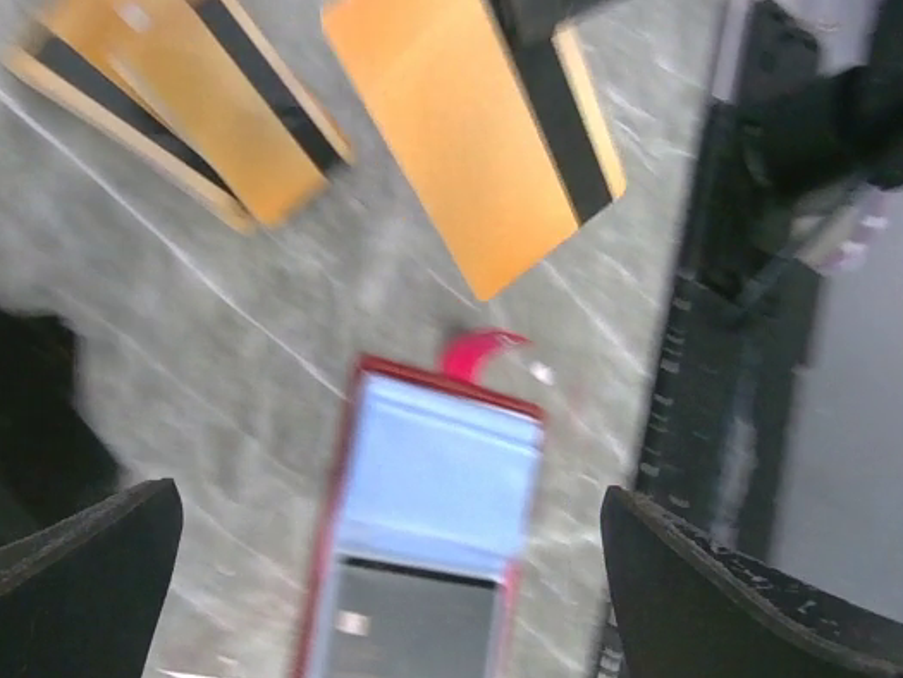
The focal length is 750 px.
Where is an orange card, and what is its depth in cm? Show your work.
Location: (465, 143)
Edge pixels: (396, 159), (580, 54)
Size in the image = √((580 − 396)² + (159 − 54)²) = 212 px
True size ≈ 5.3 cm
Depth = focal length × true size ÷ size in the image = 750 × 5.3 ÷ 212 = 18.8 cm
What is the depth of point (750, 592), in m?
0.091
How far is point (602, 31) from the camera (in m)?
0.413
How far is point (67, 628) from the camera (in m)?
0.103
